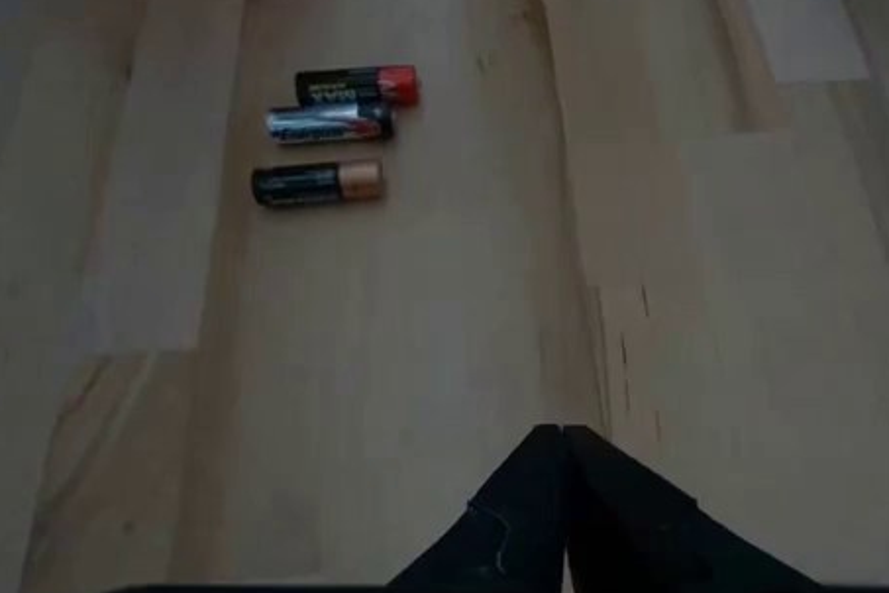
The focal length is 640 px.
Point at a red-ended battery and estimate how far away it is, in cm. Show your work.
Position in the image: (360, 83)
Edge pixels: (295, 85), (417, 85)
Size in pixels = 417 - 295 = 122 px
Real size ≈ 4.9 cm
Depth = focal length * real size / size in pixels = 640 * 4.9 / 122 = 25.7 cm
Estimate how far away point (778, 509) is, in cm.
19.7
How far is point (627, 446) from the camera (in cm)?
20.6
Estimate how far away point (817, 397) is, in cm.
21.1
